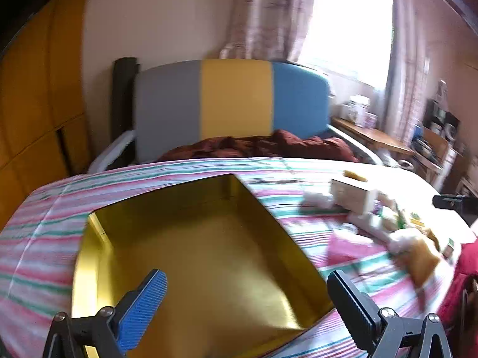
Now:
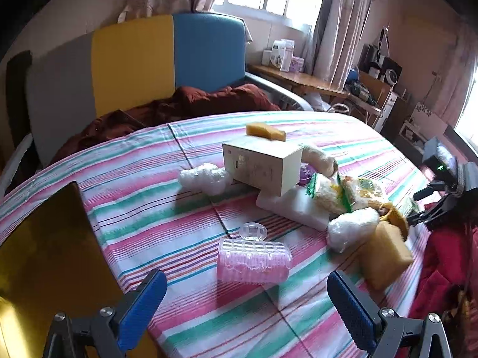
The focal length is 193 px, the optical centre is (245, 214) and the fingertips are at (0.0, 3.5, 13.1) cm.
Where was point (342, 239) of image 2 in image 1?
[397, 245]
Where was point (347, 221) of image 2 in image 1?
[401, 233]
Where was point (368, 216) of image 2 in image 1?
[414, 232]
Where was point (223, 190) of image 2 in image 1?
[330, 206]
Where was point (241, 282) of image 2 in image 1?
[342, 253]
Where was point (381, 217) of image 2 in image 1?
[422, 234]
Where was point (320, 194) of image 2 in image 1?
[385, 218]
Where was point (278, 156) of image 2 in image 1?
[365, 189]
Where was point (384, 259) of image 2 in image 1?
[423, 263]
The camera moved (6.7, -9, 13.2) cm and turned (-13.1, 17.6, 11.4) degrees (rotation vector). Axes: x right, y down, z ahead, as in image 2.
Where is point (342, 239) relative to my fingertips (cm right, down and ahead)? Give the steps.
In image 1: (397, 245)
Lens distortion: noticeable, but triangulation still works here
With the camera's turn undone = (397, 245) rotated by (13.1, -17.6, -11.4) degrees = (317, 179)
Parallax in y = 179 - 239 = -60 px
Pixels from centre = 179 - 214 = -35 px
Depth = (focal length · move down - pixels from centre · move ahead) / parallax = (193 · (-9) - (-35) · 13.2) / (-60) = (-1737 - (-462)) / (-60) = -1275 / (-60) = 21.2 cm
Right of the camera ≈ 11.7 cm
Down from the camera ≈ 3.1 cm
Offset = (right, down, depth) - fingertips = (11.7, 3.1, 21.2) - (0.0, 3.5, 13.1) = (11.7, -0.4, 8.1) cm
Between the fingers? no
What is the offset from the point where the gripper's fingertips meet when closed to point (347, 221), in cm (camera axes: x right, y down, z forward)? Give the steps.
In image 1: (401, 233)
Lens distortion: noticeable, but triangulation still works here
With the camera's turn undone = (401, 233) rotated by (13.1, -17.6, -11.4) degrees = (319, 168)
Parallax in y = 168 - 221 = -53 px
Pixels from centre = 168 - 214 = -46 px
Depth = (focal length · move down - pixels from centre · move ahead) / parallax = (193 · (-9) - (-46) · 13.2) / (-53) = (-1737 - (-607.2)) / (-53) = -1129.8 / (-53) = 21.3 cm
Right of the camera ≈ 12.5 cm
Down from the camera ≈ 0.8 cm
Offset = (right, down, depth) - fingertips = (12.5, 0.8, 21.3) - (0.0, 3.5, 13.1) = (12.5, -2.7, 8.2) cm
Between the fingers? no
